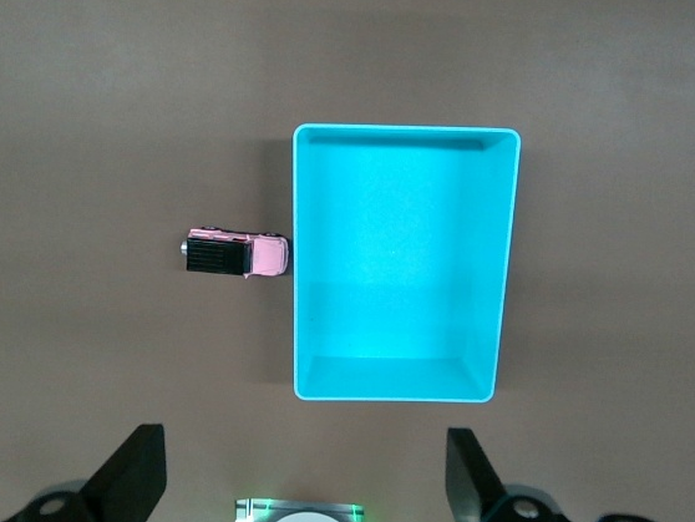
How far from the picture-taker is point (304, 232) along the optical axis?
608mm

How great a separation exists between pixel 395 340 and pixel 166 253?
32.7cm

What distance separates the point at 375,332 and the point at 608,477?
423 mm

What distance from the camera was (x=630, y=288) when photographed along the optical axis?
650 mm

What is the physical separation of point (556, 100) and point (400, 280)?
0.296 meters

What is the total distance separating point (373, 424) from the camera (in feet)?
2.260

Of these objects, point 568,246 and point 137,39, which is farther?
point 568,246

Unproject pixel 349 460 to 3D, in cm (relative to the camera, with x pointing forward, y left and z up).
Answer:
(70.1, -0.3, -29.1)

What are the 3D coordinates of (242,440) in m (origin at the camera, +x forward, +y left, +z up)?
(0.691, 0.152, -0.259)

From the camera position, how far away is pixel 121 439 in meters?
0.687

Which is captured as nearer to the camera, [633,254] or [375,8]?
[375,8]

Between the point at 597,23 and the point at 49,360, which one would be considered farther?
the point at 49,360

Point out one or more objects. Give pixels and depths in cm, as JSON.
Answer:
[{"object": "pink jeep toy", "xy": [236, 253], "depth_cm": 58.6}, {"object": "turquoise bin", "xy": [404, 131], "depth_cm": 52.2}]

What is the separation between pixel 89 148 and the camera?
59.5 cm

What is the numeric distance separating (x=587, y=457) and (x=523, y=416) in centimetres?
12.2

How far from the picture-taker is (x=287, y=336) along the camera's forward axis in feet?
2.157

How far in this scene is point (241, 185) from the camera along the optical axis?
0.611 metres

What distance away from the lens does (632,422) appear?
2.286ft
